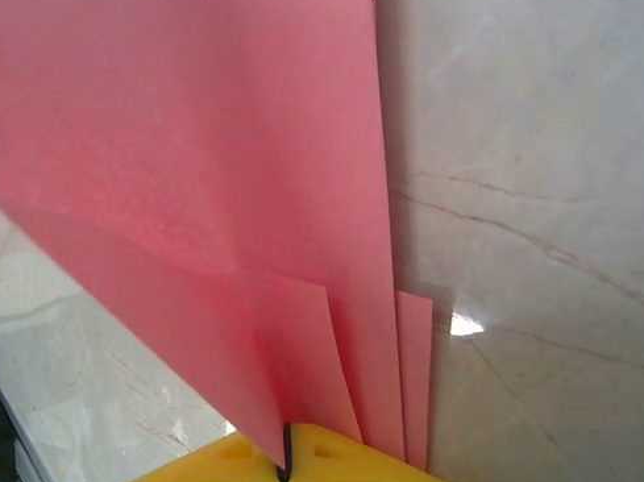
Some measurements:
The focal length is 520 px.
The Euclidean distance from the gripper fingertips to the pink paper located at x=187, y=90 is 67 millimetres.
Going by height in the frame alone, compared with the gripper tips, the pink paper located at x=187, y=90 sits higher.
